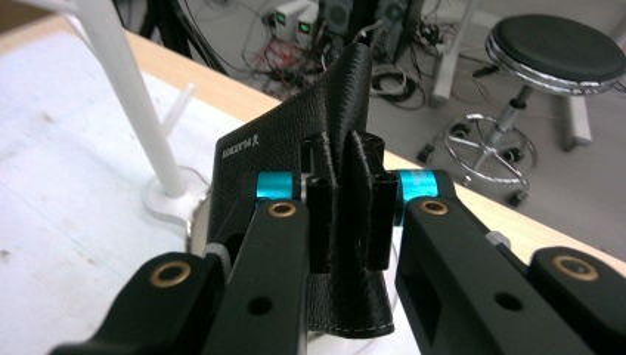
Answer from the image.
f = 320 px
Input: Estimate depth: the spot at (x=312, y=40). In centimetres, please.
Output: 151.8 centimetres
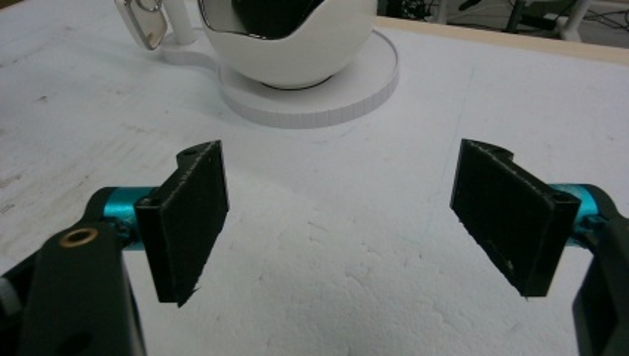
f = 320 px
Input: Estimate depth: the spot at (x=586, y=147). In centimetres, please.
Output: 21.8 centimetres
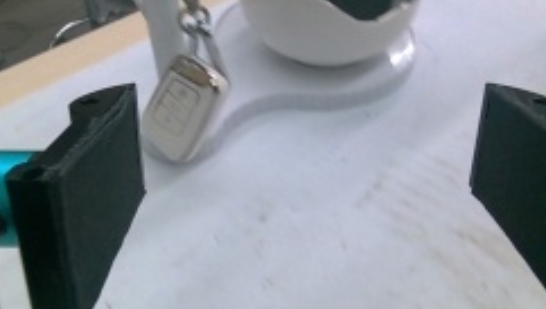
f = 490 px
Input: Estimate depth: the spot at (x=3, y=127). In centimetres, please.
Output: 34.5 centimetres
